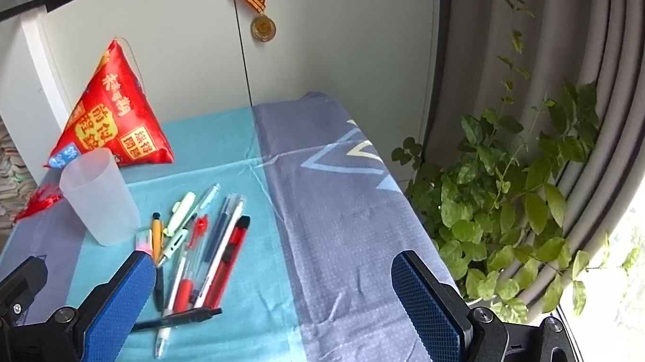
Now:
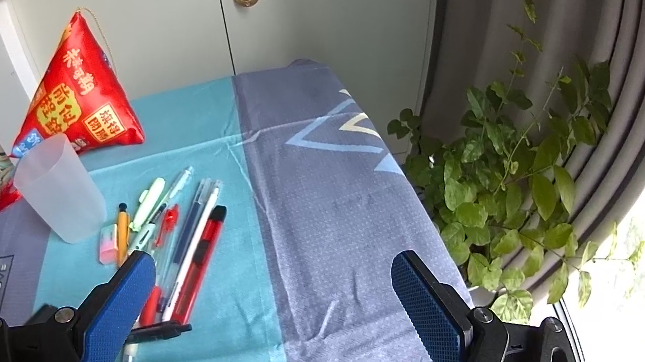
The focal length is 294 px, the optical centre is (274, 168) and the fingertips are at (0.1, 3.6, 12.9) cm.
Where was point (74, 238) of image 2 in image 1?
[110, 241]
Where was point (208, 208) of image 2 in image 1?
[234, 217]
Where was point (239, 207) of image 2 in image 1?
[261, 217]
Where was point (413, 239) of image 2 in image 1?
[408, 244]
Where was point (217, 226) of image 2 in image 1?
[242, 232]
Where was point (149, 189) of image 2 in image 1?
[181, 201]
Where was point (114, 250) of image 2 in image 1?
[150, 251]
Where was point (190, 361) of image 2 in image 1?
[216, 342]
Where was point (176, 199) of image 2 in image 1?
[205, 210]
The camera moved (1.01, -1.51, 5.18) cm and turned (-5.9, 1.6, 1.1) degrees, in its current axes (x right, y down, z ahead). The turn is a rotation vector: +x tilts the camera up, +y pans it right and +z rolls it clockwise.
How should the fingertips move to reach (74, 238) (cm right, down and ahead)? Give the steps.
In image 1: (110, 241)
Lens distortion: too large to triangulate
Estimated depth ≈ 25.3 cm
Right of the camera ≈ -21.2 cm
Down from the camera ≈ 7.4 cm
Offset = (right, down, depth) - fingertips = (-21.2, 7.4, 25.3) - (0.1, 3.6, 12.9) = (-21.3, 3.8, 12.4) cm
Would closing now pinch that exact spot? no
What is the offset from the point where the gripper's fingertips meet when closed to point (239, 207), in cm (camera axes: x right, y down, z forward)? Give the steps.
In image 1: (261, 217)
Lens distortion: small
With the camera's turn undone = (261, 217) rotated by (5.9, -1.6, -1.1) degrees = (254, 187)
Parallax in y = 187 - 207 = -20 px
Pixels from centre = 187 - 168 = 19 px
Depth = (focal length · move down - pixels from centre · move ahead) / parallax = (294 · (-1.51) - 19 · 5.18) / (-20) = (-443.94 - 98.42) / (-20) = -542.36 / (-20) = 27.1 cm
Right of the camera = (x - centre x) · depth / focal length = (239 - 274) · 27.1 / 294 = -3.2 cm
Down from the camera = (y - centre y) · depth / focal length = (207 - 168) · 27.1 / 294 = 3.6 cm
Offset = (right, down, depth) - fingertips = (-3.2, 3.6, 27.1) - (0.1, 3.6, 12.9) = (-3.3, 0.0, 14.2) cm
Would closing now pinch that exact spot? no
